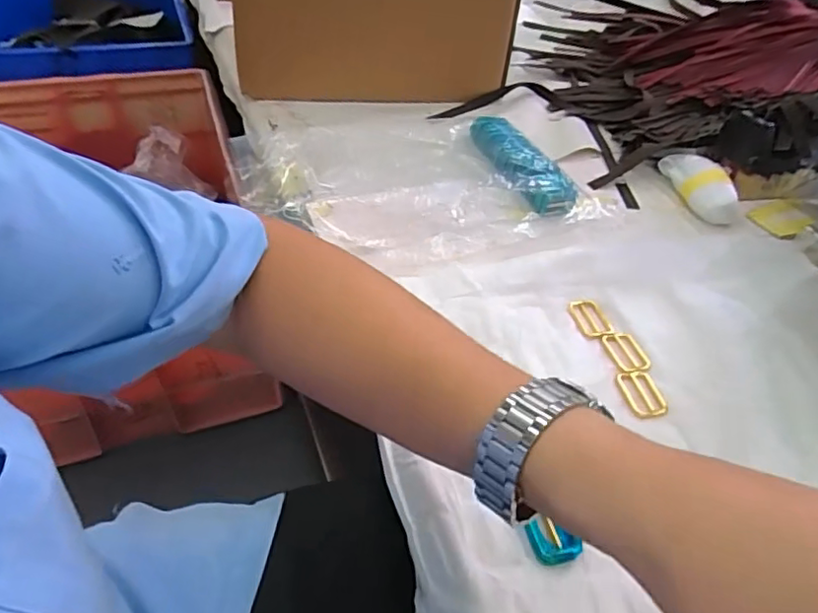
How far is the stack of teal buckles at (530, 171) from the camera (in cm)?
70.4
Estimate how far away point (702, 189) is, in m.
0.691
